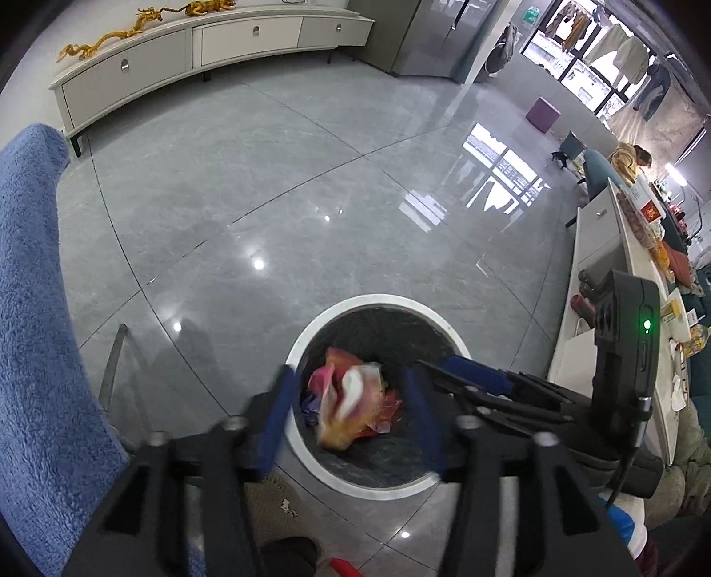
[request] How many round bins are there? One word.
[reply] One
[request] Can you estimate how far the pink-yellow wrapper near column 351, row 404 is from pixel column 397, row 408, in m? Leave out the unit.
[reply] 0.133
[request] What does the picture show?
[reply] A gripper holds a blurry pink and yellow wrapper over a round bin with a white rim on a shiny grey tiled floor.
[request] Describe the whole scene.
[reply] This is a wide-angle view of a room with glossy grey floor tiles, where a black gripper is over a white-rimmed bin containing or about to receive a colourful wrapper. A low pale cabinet with golden ornaments on top stands at the upper left, and blue fabric runs down the left edge. On the right are a cluttered counter and a seated person, with clothes hanging near bright windows in the background.
